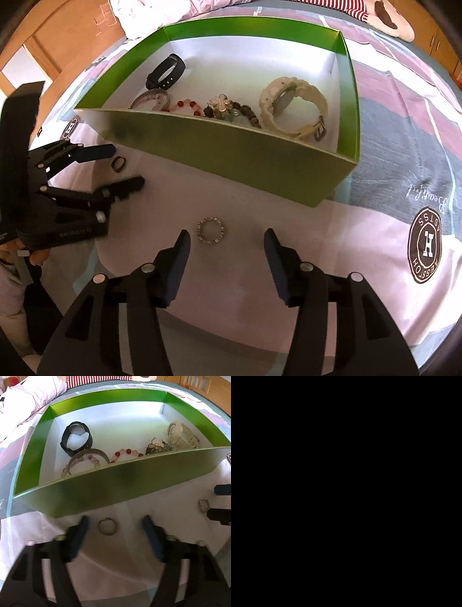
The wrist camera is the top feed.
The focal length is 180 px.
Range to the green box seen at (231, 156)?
11 centimetres

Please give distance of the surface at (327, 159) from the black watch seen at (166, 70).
28 centimetres

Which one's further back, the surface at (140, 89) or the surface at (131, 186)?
The surface at (140, 89)

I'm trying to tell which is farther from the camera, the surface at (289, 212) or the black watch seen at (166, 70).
The black watch seen at (166, 70)

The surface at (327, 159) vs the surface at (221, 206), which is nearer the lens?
The surface at (327, 159)

